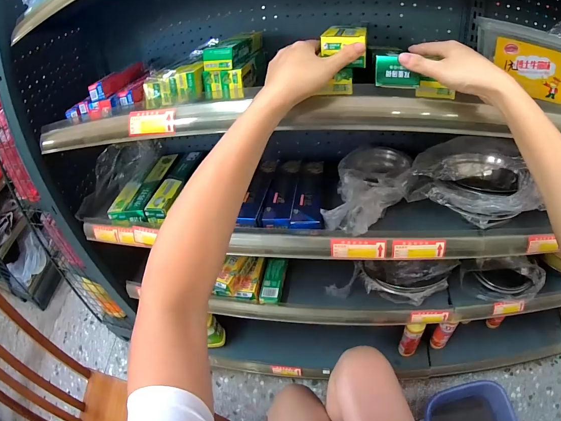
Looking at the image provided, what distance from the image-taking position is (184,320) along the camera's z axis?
24.6 centimetres

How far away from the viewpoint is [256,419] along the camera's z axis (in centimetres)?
88.4

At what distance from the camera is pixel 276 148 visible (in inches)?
28.17

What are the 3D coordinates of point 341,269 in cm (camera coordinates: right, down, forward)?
(14.6, 14.5, 74.3)

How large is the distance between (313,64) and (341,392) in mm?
612

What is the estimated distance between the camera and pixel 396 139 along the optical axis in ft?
2.033

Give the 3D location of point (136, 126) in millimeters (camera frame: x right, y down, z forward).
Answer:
(-239, -128, 450)

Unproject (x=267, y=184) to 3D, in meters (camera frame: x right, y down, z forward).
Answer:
(-0.027, -0.051, 0.624)

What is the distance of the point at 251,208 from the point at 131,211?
294 mm

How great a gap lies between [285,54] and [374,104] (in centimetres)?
15.7

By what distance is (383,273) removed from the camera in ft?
2.278

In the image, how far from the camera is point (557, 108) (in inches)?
13.01

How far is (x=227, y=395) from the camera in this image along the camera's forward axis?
38.22 inches

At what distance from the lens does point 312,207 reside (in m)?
0.557

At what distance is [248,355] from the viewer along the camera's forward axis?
982 mm

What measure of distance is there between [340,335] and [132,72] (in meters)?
0.886
